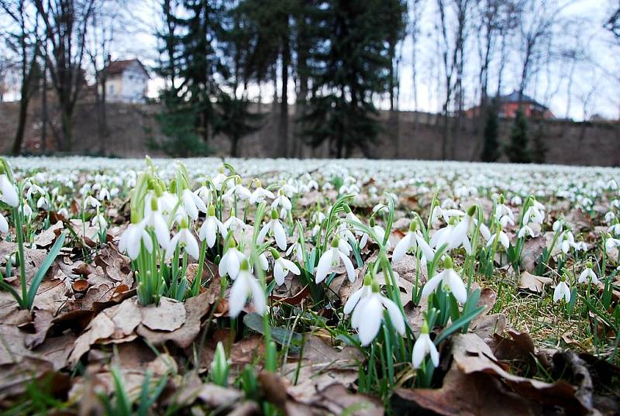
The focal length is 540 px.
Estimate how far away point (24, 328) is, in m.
0.307
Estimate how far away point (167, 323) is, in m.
0.306
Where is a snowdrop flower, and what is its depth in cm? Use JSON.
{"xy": [372, 311], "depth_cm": 29.6}
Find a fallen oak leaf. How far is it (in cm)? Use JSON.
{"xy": [524, 386], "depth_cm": 29.9}
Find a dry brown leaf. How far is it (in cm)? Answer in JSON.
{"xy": [463, 398], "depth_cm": 29.8}
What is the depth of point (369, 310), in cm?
29.7
